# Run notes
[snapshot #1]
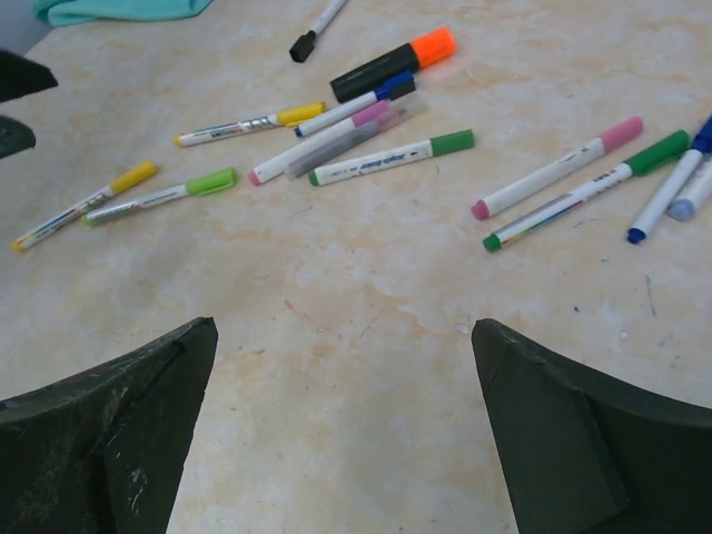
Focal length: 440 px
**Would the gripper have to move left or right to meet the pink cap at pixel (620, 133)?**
Right.

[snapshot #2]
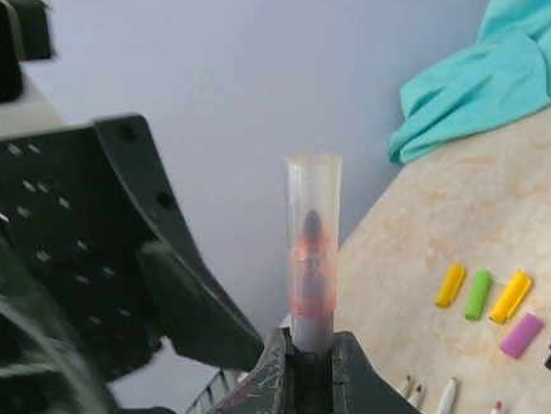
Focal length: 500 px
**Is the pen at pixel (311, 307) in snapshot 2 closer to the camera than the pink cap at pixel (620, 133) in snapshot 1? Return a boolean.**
True

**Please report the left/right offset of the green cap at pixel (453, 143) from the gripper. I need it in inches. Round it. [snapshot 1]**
Right by 3 inches.

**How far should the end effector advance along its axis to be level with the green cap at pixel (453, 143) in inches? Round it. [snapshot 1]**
Approximately 7 inches.

